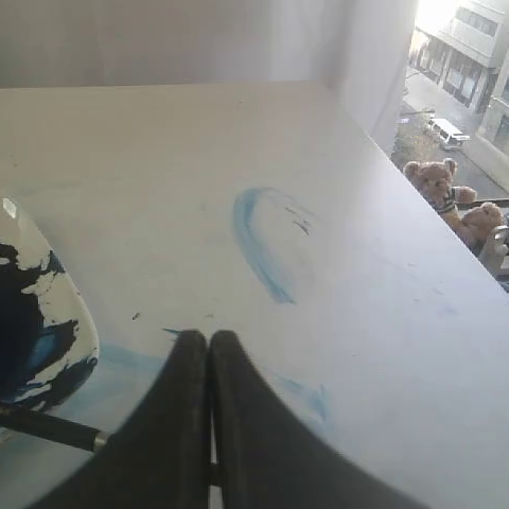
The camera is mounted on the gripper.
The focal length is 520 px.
The camera sees the brush handle at <33, 423> at a depth of 26.5 centimetres.
The lateral shift required before the jaws line up with the brush handle at <33, 423> is 8.3 centimetres to the left.
In the gripper's frame, the brush handle at <33, 423>'s up/down displacement from the approach line is 11.0 centimetres down.
